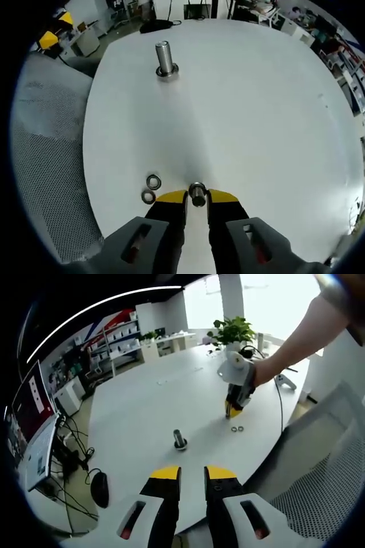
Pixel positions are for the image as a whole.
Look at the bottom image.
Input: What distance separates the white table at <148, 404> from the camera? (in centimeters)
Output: The camera sees the white table at <148, 404> at a depth of 50.5 cm.
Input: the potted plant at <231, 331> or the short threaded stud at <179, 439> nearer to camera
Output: Comparing the potted plant at <231, 331> and the short threaded stud at <179, 439>, the smaller distance from the camera belongs to the short threaded stud.
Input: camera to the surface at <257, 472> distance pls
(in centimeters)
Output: The camera is separated from the surface at <257, 472> by 24.1 cm.
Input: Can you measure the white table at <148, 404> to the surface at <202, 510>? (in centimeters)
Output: The actual distance between the white table at <148, 404> and the surface at <202, 510> is close to 44.4 cm.
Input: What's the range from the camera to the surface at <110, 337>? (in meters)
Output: Seen from the camera, the surface at <110, 337> lies at a depth of 3.486 m.
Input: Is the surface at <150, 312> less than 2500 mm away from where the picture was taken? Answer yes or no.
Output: no
